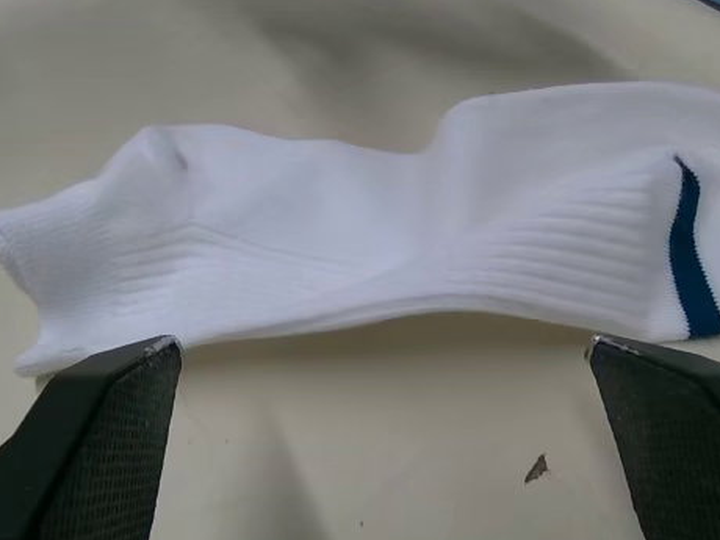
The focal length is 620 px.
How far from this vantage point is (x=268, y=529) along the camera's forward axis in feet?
0.407

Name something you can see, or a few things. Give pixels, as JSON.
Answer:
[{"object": "sock", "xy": [432, 255]}]

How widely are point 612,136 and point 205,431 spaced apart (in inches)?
4.82

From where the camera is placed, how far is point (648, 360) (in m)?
0.087

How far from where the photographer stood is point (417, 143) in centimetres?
18.6

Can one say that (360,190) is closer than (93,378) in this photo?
No

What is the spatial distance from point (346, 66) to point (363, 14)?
0.102ft

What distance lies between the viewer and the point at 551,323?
0.471ft

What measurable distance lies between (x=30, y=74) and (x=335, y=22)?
0.123 m

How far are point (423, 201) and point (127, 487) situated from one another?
109 millimetres

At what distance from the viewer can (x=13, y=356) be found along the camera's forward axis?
0.513ft

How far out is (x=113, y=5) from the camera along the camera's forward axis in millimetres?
264

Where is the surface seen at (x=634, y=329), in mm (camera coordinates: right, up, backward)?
(62, -13, -139)

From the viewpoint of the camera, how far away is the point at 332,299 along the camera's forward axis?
143 millimetres

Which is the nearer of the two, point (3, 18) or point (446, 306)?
point (446, 306)

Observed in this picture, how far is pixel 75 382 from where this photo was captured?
0.073m

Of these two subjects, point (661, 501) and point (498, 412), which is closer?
point (661, 501)

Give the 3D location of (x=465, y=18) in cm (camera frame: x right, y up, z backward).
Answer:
(3.8, 9.0, -22.4)
